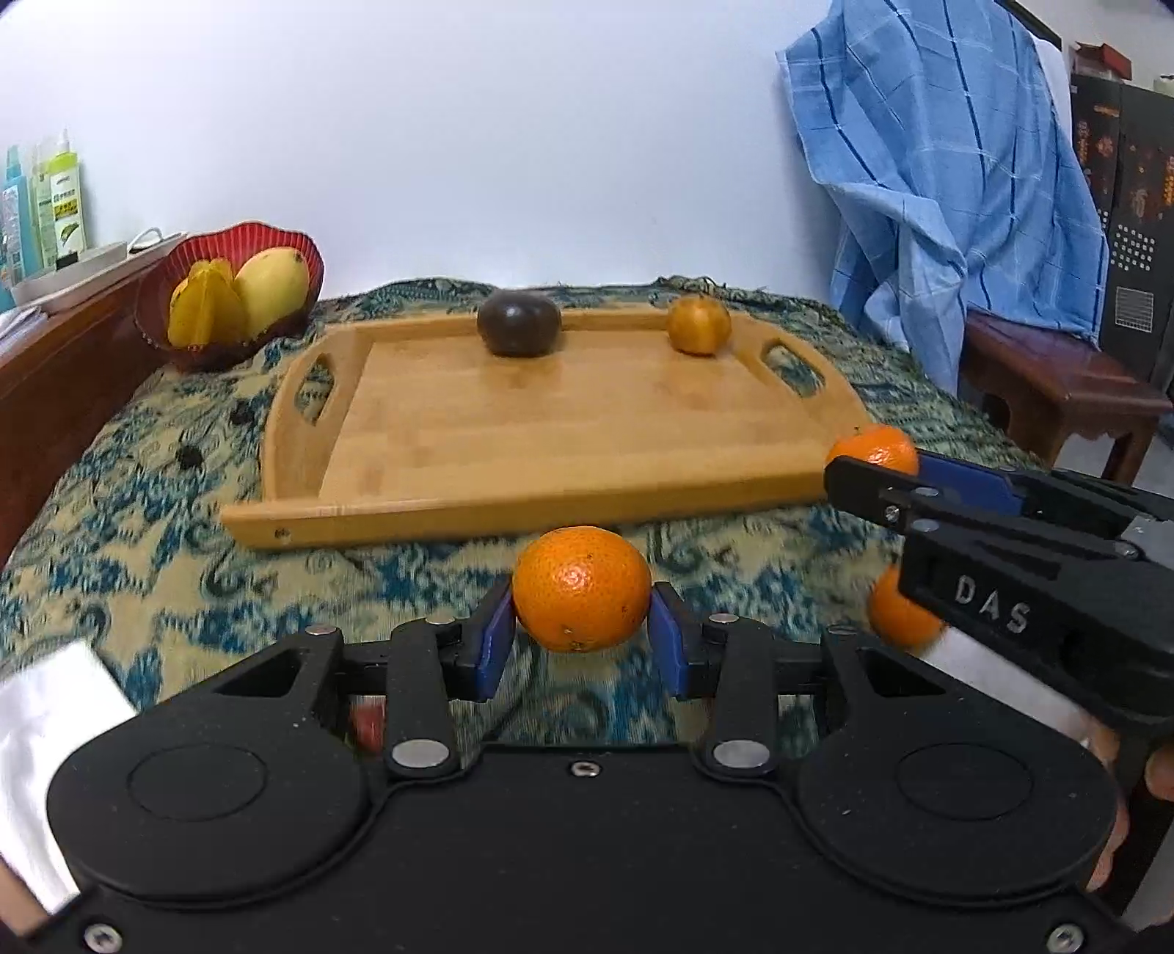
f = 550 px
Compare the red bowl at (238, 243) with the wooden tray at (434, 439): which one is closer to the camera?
wooden tray
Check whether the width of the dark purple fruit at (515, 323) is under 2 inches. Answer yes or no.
No.
